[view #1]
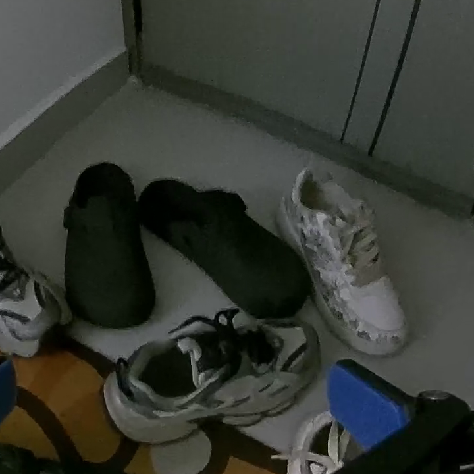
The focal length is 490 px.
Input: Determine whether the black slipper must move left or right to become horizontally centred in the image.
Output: right
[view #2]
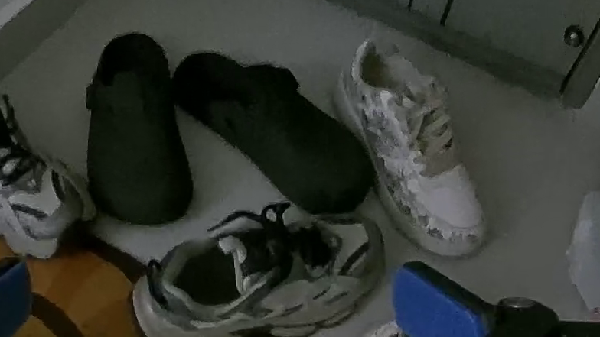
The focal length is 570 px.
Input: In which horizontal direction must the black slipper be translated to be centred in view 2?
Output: right
